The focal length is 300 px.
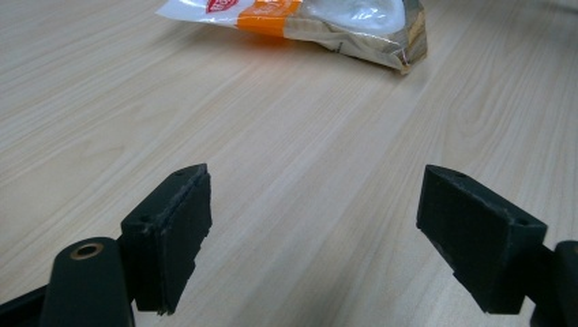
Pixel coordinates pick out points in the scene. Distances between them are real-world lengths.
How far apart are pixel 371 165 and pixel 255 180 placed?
6.9 cm

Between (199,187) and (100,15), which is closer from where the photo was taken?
(199,187)

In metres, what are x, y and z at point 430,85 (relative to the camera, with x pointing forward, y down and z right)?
(0.221, -0.059, 0.106)

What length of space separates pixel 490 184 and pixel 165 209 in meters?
0.17

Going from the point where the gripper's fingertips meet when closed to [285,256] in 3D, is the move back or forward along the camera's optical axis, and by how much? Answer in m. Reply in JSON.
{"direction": "forward", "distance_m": 0.029}

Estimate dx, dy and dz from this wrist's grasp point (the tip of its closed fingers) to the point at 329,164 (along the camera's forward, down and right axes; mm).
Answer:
(62, -7, 14)

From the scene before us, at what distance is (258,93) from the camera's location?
0.21m

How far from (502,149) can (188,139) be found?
0.20m

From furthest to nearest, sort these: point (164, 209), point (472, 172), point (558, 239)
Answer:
point (472, 172) → point (558, 239) → point (164, 209)

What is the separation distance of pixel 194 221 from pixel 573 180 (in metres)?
0.21

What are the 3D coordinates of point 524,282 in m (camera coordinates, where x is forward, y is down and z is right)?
(0.068, 0.027, 0.054)

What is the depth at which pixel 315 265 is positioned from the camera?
140 millimetres

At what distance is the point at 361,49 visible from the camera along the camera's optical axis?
22.2 cm

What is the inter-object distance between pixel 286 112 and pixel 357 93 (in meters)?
0.06

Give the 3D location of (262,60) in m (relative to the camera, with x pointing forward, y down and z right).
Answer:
(0.236, -0.082, -0.021)

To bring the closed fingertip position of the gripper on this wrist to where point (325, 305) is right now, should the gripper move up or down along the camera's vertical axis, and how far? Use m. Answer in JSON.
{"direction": "down", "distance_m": 0.055}

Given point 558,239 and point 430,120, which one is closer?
point 558,239

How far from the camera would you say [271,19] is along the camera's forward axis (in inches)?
8.81

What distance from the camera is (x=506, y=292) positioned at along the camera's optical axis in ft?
0.23

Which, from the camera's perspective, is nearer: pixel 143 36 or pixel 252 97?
pixel 252 97

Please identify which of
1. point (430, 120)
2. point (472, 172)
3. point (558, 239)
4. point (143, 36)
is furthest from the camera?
point (143, 36)

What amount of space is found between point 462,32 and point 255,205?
25.1cm

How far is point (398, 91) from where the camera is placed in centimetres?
21.6

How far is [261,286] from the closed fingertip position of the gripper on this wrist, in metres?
0.06

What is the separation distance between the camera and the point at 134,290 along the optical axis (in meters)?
0.07

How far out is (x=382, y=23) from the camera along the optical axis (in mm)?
224

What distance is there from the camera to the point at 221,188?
0.539 feet
